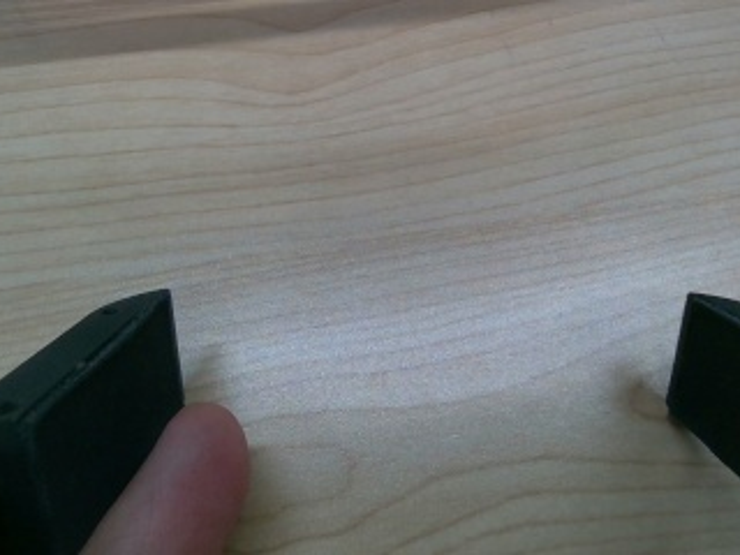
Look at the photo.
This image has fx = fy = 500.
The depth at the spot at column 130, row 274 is 111 mm.
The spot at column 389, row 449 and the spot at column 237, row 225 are 60 mm apart.
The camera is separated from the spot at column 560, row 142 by 125 mm.
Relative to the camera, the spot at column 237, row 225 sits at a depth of 116 mm.
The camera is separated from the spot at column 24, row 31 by 148 mm.
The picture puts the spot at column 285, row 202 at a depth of 119 mm.
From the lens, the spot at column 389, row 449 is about 93 mm away.
